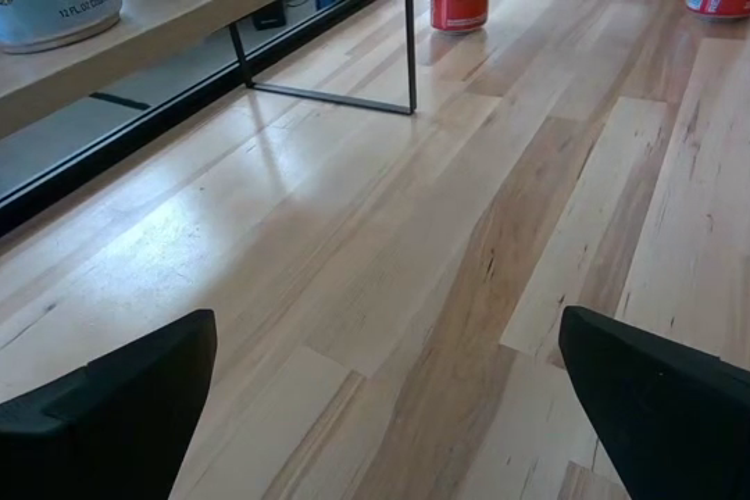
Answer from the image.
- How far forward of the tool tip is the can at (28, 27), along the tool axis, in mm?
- 93mm in the pointing direction.
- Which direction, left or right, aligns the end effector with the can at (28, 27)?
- Left for the can at (28, 27).
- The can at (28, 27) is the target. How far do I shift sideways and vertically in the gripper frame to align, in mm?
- Go 133mm to the left and 79mm up.
